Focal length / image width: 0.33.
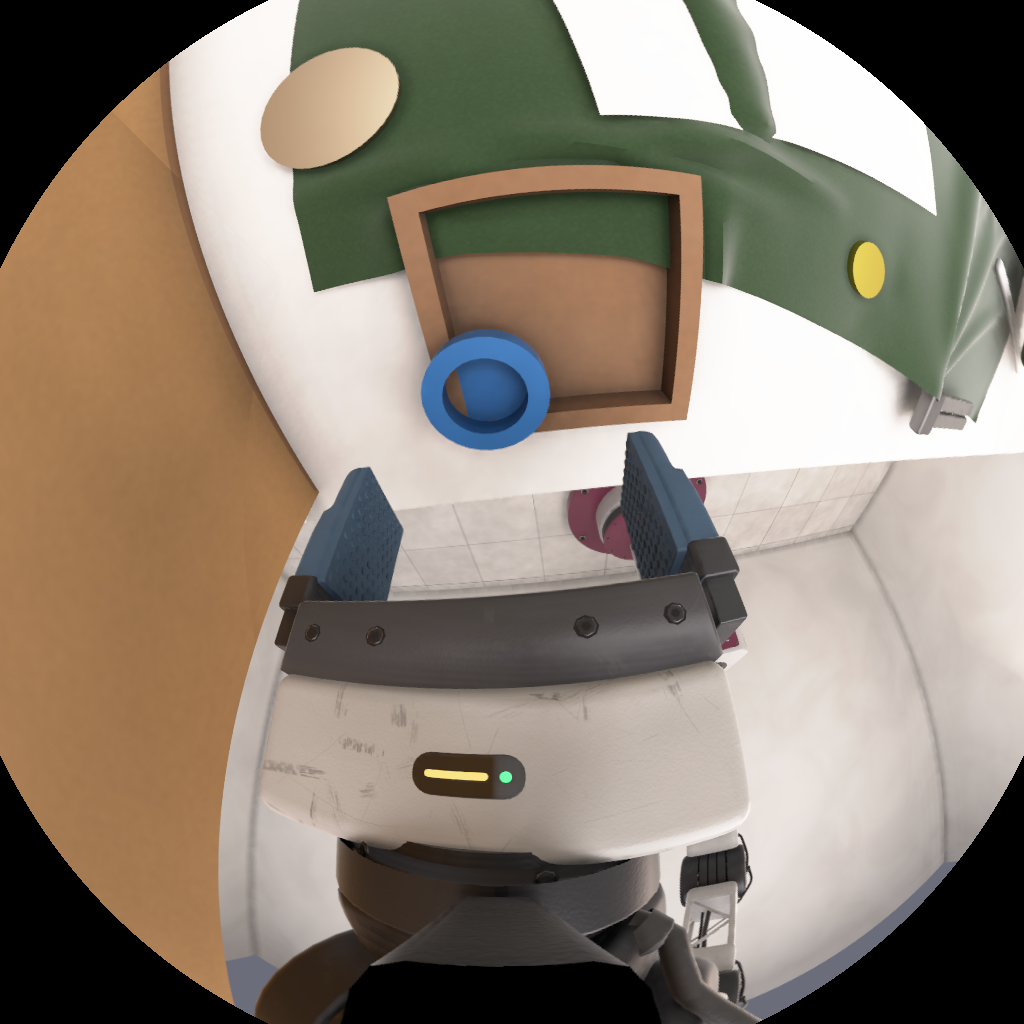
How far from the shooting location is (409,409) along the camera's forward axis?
17.0 cm

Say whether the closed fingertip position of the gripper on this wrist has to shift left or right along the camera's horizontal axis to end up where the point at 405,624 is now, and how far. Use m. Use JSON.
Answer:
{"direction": "left", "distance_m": 0.018}

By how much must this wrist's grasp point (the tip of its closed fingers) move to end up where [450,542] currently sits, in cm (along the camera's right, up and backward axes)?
(-25.7, -14.0, -130.1)

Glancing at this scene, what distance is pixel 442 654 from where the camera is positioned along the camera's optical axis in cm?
6.1

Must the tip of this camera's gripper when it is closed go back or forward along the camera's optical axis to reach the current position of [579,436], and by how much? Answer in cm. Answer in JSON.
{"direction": "forward", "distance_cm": 5.3}

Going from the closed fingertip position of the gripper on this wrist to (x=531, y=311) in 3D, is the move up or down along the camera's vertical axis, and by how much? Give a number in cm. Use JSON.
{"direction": "up", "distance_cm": 7.7}

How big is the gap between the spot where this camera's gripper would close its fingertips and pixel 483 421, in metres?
0.04

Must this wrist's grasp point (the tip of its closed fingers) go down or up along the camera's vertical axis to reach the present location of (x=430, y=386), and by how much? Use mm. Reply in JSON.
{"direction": "up", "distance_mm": 41}

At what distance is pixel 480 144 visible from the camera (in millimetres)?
76

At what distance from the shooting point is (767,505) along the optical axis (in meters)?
1.28

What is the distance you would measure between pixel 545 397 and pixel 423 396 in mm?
51

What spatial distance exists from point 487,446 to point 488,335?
0.05 meters

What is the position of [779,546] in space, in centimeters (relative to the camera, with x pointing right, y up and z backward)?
(152.7, -19.7, -152.7)

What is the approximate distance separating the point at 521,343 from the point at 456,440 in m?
0.05

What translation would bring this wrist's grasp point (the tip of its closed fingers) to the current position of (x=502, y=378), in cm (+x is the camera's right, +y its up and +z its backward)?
(0.0, 4.8, -1.0)

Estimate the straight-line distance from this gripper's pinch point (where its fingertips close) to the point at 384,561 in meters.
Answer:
0.05

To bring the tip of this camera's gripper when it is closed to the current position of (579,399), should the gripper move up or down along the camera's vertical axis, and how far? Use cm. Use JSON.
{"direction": "up", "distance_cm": 4.5}

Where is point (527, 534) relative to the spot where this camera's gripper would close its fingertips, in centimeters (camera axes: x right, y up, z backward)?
(6.8, -10.2, -126.6)

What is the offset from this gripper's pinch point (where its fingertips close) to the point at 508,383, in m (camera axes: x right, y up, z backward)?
(0.003, 0.046, -0.011)

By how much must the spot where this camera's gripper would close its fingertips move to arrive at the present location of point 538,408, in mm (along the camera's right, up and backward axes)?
(15, 34, -9)
